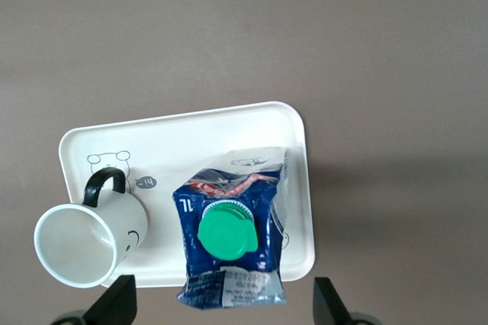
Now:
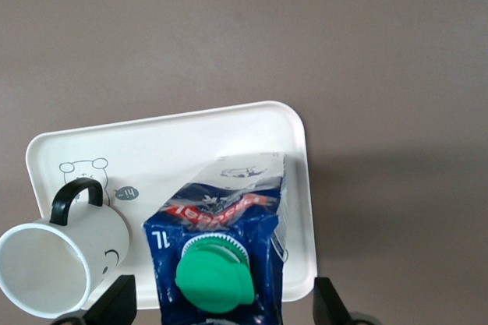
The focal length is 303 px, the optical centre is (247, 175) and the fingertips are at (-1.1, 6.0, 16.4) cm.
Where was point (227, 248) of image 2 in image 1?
[237, 210]
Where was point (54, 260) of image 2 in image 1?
[85, 238]
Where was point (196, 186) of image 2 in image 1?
[211, 171]
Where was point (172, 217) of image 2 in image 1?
[194, 189]
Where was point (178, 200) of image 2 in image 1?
[197, 179]
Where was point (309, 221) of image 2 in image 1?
[308, 211]
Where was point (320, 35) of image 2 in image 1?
[320, 44]
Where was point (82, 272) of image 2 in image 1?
[108, 249]
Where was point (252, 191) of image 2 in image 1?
[257, 172]
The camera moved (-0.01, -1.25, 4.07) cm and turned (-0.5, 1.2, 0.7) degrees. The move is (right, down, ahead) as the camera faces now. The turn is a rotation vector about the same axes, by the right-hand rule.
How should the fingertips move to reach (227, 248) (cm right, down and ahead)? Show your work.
Match in image 1: (237, 210)
Lens distortion: small
With the camera's turn undone = (237, 210) rotated by (0.5, -1.2, -0.7) degrees = (231, 208)
Parallax in y = 208 − 248 = -40 px
Pixels from centre = 208 − 175 = 33 px
Depth = (focal length × move down − pixels from centre × move ahead) / parallax = (303 × (-1.25) − 33 × 4.07) / (-40) = (-378.75 − 134.31) / (-40) = -513.06 / (-40) = 12.8 cm
Right of the camera = (x − centre x) × depth / focal length = (227 − 247) × 12.8 / 303 = -0.8 cm
Down from the camera = (y − centre y) × depth / focal length = (248 − 175) × 12.8 / 303 = 3.1 cm
From the fingertips = (right, down, depth) − fingertips = (-0.8, 3.1, 12.8) − (-1.1, 6.0, 16.4) = (0.3, -2.9, -3.6) cm
Between the fingers? no
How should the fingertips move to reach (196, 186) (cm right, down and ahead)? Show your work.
Match in image 1: (211, 171)
Lens distortion: small
With the camera's turn undone = (211, 171) rotated by (0.5, -1.2, -0.7) degrees = (204, 169)
Parallax in y = 169 − 186 = -17 px
Pixels from centre = 169 − 175 = -6 px
Depth = (focal length × move down − pixels from centre × move ahead) / parallax = (303 × (-1.25) − (-6) × 4.07) / (-17) = (-378.75 − (-24.42)) / (-17) = -354.33 / (-17) = 20.8 cm
Right of the camera = (x − centre x) × depth / focal length = (196 − 247) × 20.8 / 303 = -3.5 cm
Down from the camera = (y − centre y) × depth / focal length = (186 − 175) × 20.8 / 303 = 0.8 cm
From the fingertips = (right, down, depth) − fingertips = (-3.5, 0.8, 20.8) − (-1.1, 6.0, 16.4) = (-2.4, -5.2, 4.4) cm
Between the fingers? no
